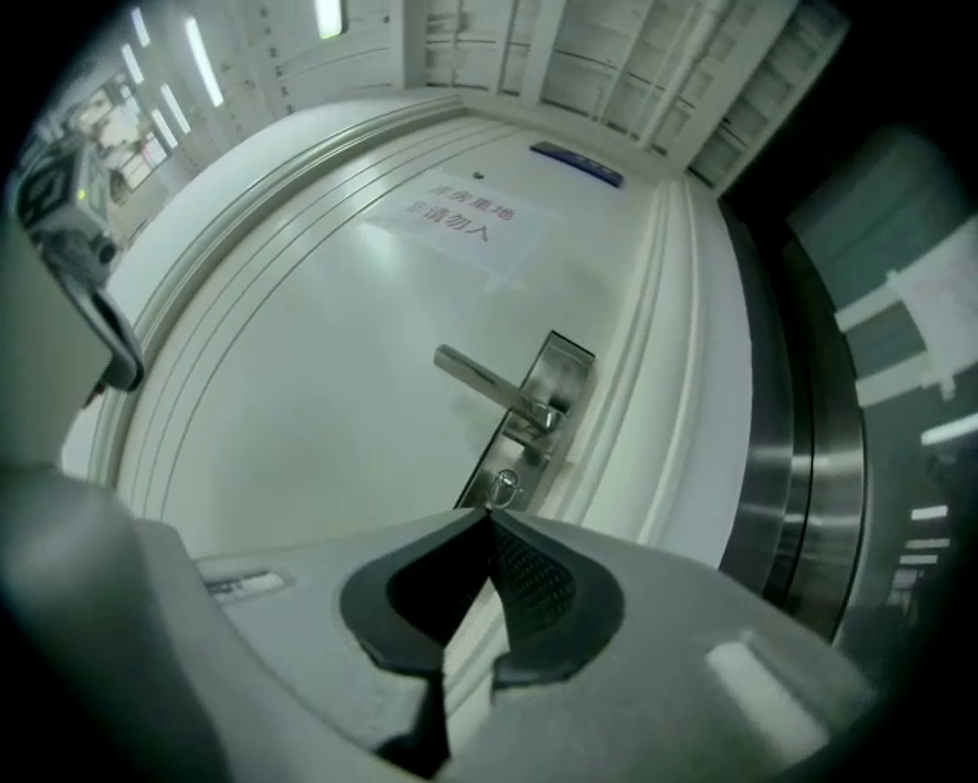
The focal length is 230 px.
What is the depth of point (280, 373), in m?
0.245
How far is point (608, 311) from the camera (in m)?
0.315
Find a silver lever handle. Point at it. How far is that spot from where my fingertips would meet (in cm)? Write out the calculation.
Where the fingertips would meet: at (478, 497), depth ≈ 10.7 cm
Silver lever handle: at (477, 376), depth ≈ 20.4 cm
Forward = object depth - fingertip depth = 20.4 - 10.7 = 9.7 cm
Right of the fingertips ≈ -0.6 cm
Down from the fingertips ≈ -6.4 cm
Straight-line distance = √(forward² + right² + down²) = √(9.7² + (-0.6)² + (-6.4)²) = 11.6 cm
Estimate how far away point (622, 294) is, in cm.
32.8
